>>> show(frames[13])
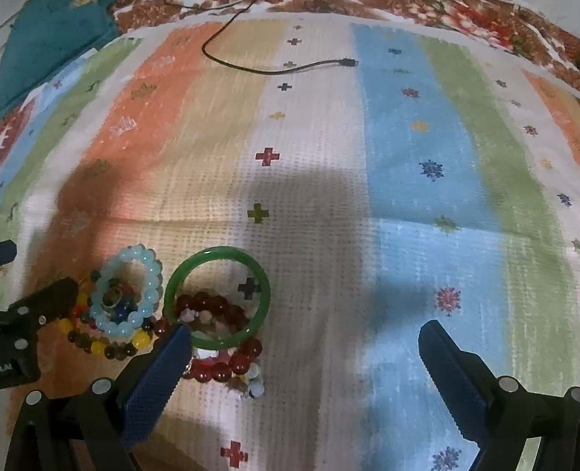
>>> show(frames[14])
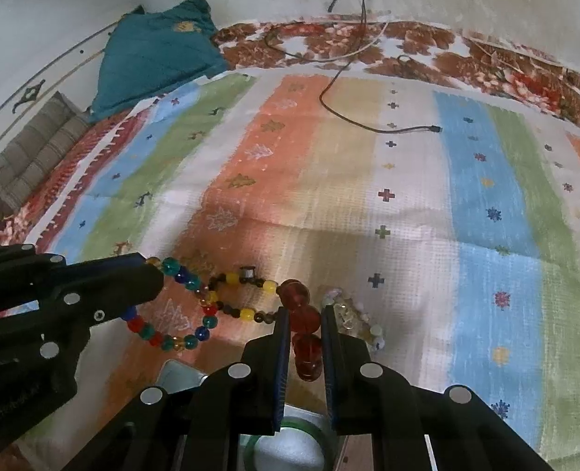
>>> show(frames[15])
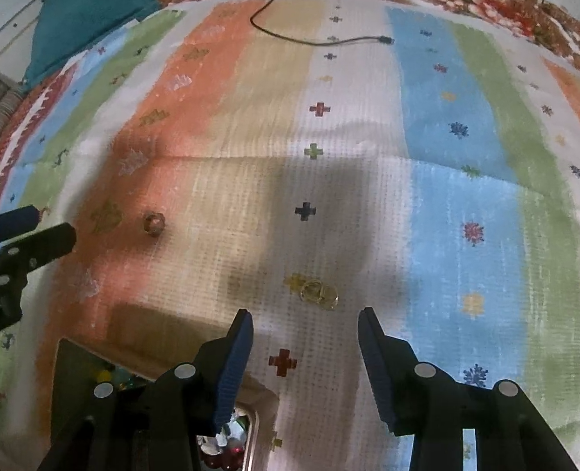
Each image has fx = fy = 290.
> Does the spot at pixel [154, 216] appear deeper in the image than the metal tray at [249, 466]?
Yep
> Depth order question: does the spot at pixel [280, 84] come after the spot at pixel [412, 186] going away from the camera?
Yep
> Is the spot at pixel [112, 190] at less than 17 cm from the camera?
Nope
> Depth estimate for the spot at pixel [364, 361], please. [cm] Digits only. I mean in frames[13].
16.3
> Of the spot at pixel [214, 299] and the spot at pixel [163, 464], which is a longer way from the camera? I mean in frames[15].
spot at pixel [214, 299]
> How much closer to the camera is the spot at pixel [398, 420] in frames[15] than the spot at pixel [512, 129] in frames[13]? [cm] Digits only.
19.9
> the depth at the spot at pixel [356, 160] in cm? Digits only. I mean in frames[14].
37.7
